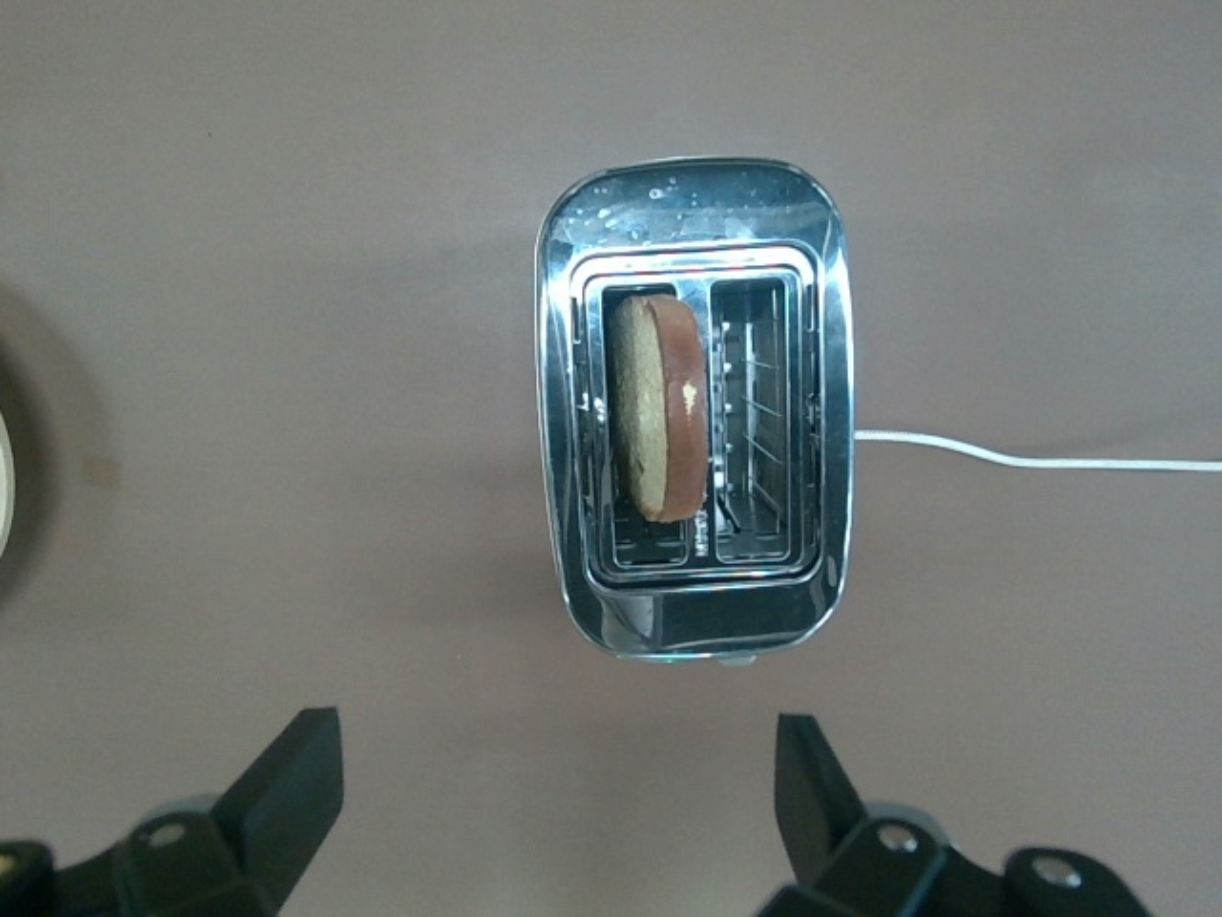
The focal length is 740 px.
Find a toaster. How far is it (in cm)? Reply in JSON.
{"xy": [694, 211], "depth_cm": 34.7}
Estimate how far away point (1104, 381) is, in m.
0.543
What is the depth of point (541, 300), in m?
0.359
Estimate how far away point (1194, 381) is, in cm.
54.3
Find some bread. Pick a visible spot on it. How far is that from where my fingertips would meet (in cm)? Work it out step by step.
Where the fingertips would meet: pixel (567, 730), depth ~ 16.4 cm
Bread: pixel (661, 404), depth ~ 31.9 cm
Ahead = object depth - fingertip depth = 31.9 - 16.4 = 15.5 cm
Right of the fingertips ~ 3.0 cm
Down from the fingertips ~ -8.5 cm
Total distance = sqrt(ahead**2 + right**2 + down**2) = sqrt(15.5**2 + 3.0**2 + (-8.5)**2) = 17.9 cm
